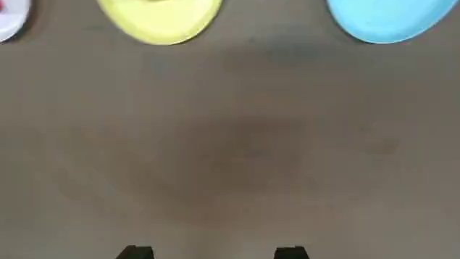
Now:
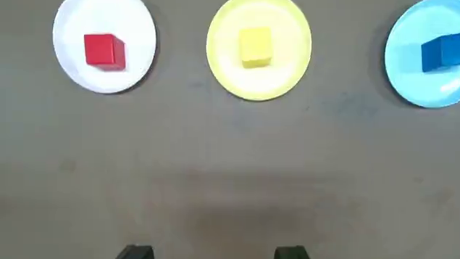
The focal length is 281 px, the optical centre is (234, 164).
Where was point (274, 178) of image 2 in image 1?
[201, 131]
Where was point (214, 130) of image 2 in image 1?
[127, 82]
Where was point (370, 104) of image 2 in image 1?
[308, 42]
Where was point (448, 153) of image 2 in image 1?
[400, 98]
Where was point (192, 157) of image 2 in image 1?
[110, 113]
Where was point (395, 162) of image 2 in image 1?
[337, 110]
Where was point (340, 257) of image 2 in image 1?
[278, 205]
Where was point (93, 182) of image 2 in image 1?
[17, 142]
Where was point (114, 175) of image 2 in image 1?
[36, 134]
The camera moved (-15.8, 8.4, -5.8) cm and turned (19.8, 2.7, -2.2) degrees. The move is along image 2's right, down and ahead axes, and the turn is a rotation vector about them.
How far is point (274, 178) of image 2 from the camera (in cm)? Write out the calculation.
Match in image 1: (201, 131)
Lens distortion: small
Without the rotation = (201, 131) rotated by (-19.8, -2.7, 2.2) degrees = (186, 228)
Parallax in x = 186 − 274 = -88 px
Pixels from centre = 186 − 234 = -48 px
Depth = (focal length × move right − pixels from centre × move ahead) ÷ parallax = (281 × (-15.8) − (-48) × (-5.8)) ÷ (-88) = (-4439.8 − 278.4) ÷ (-88) = -4718.2 ÷ (-88) = 53.6 cm
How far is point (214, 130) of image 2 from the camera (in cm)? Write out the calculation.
Match in image 1: (127, 82)
Lens distortion: small
Without the rotation = (127, 82) rotated by (-19.8, -2.7, 2.2) degrees = (118, 177)
Parallax in x = 118 − 214 = -96 px
Pixels from centre = 118 − 234 = -116 px
Depth = (focal length × move right − pixels from centre × move ahead) ÷ parallax = (281 × (-15.8) − (-116) × (-5.8)) ÷ (-96) = (-4439.8 − 672.8) ÷ (-96) = -5112.6 ÷ (-96) = 53.3 cm
